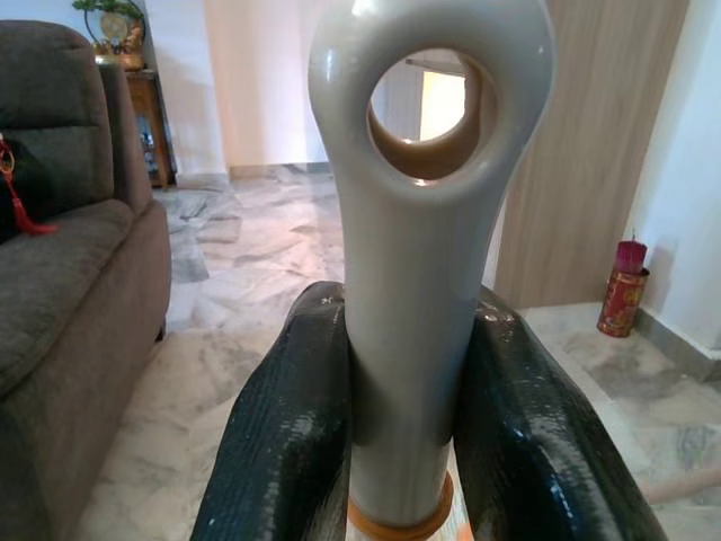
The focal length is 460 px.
Q1. Calculate the distance from pixel (384, 494) to pixel (409, 296). I need it in centimeters. Round it.
A1. 5

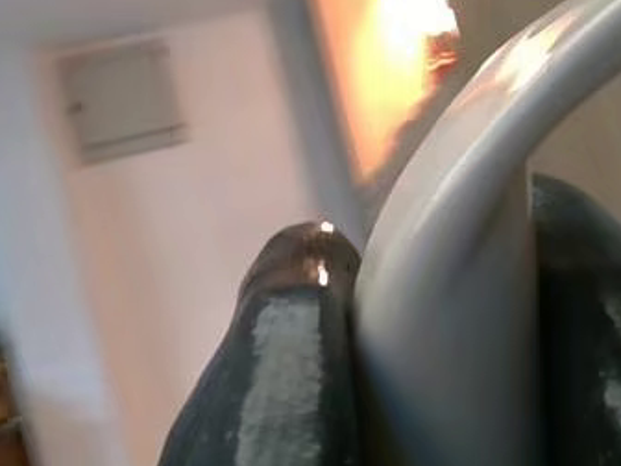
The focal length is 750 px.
Q2. Calculate the distance from pixel (533, 450) to pixel (339, 307). I need it in centimeters. Round it.
A2. 2

